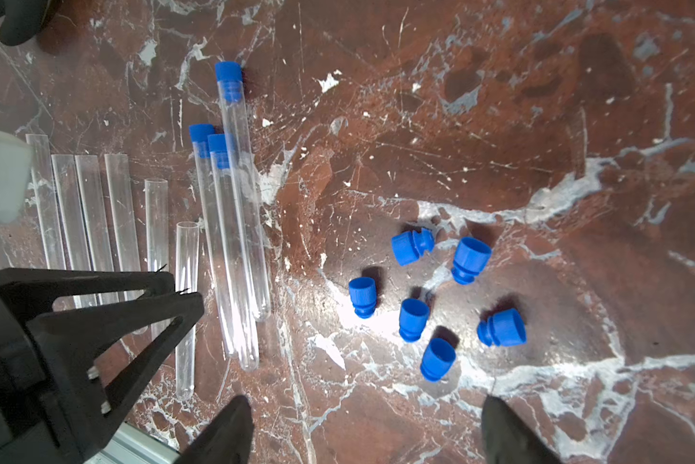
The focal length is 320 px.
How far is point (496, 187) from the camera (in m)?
0.16
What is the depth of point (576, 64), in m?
0.14
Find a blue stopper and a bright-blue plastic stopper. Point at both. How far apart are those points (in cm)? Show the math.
Blue stopper: pixel (474, 253), depth ≈ 15.4 cm
Bright-blue plastic stopper: pixel (503, 330), depth ≈ 15.4 cm
Offset across the image ≈ 3.7 cm
Depth offset = 15.4 - 15.4 = 0.0 cm
Distance = sqrt(offset across the image^2 + depth offset^2) = sqrt(3.7^2 + 0.0^2) = 3.7 cm
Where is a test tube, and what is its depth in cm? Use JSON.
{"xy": [236, 127], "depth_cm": 20.8}
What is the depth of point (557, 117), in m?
0.14
